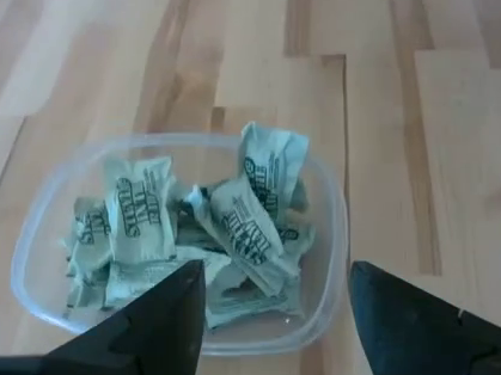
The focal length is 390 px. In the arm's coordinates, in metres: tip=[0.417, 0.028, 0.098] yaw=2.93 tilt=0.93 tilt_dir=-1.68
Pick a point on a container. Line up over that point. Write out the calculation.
Container: at (273, 332)
Spot straight below the gripper: (292, 349)
Error right in the picture ≈ -0.009 m
Error up in the picture ≈ 0.008 m
Picture right, in the arm's axes = (cos(yaw), sin(yaw)) = (cos(2.93), sin(2.93)) = (-0.978, 0.210)
Picture up, in the arm's axes = (-sin(yaw), cos(yaw)) = (-0.210, -0.978)
Move = error right × picture right + error up × picture up = -0.009 × (-0.978, 0.210) + 0.008 × (-0.210, -0.978) = (0.007, -0.010) m
Goal = tip + move = (0.417, 0.028) + (0.007, -0.010) = (0.424, 0.018) m
Length of the move = √(0.007² + (-0.010)²) = 0.012 m
Lined up to begin with (within 0.02 m)? 0.012 < 0.02, so yes
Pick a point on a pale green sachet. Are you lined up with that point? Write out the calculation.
Pale green sachet: at (140, 180)
Spot straight below the gripper: (292, 349)
Error right in the picture ≈ -0.063 m
Error up in the picture ≈ 0.066 m
Picture right, in the arm's axes = (cos(yaw), sin(yaw)) = (cos(2.93), sin(2.93)) = (-0.978, 0.210)
Picture up, in the arm's axes = (-sin(yaw), cos(yaw)) = (-0.210, -0.978)
Move = error right × picture right + error up × picture up = -0.063 × (-0.978, 0.210) + 0.066 × (-0.210, -0.978) = (0.048, -0.078) m
Goal = tip + move = (0.417, 0.028) + (0.048, -0.078) = (0.465, -0.050) m
Length of the move = √(0.048² + (-0.078)²) = 0.092 m
Lined up (within 0.02 m)? 0.092 ≥ 0.02, so no
